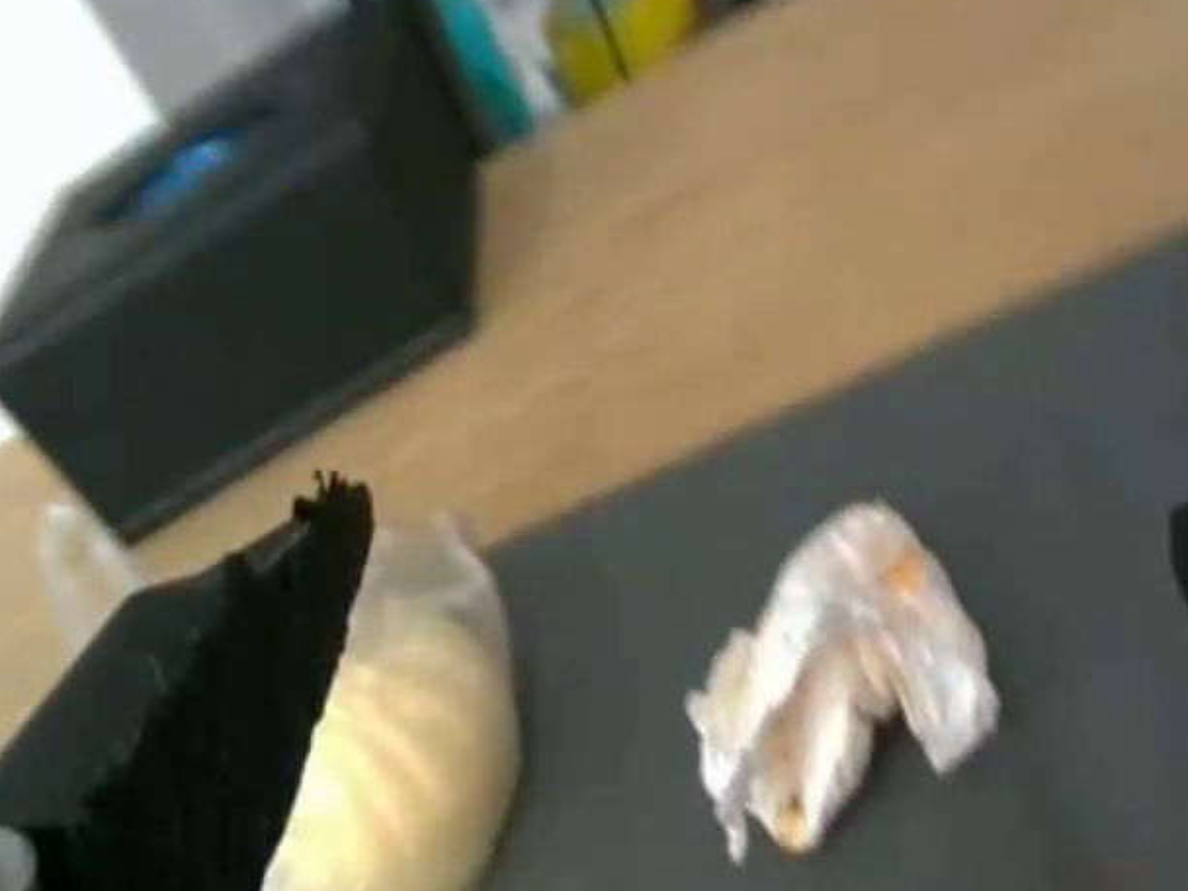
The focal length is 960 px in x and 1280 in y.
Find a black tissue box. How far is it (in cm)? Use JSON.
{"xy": [241, 301], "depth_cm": 41.3}
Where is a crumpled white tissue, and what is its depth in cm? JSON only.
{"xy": [843, 677], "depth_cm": 23.3}
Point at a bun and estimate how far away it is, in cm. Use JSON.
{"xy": [391, 772], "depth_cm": 25.2}
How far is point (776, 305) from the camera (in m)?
0.364
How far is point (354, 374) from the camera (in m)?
0.442
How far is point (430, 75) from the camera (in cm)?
48.5
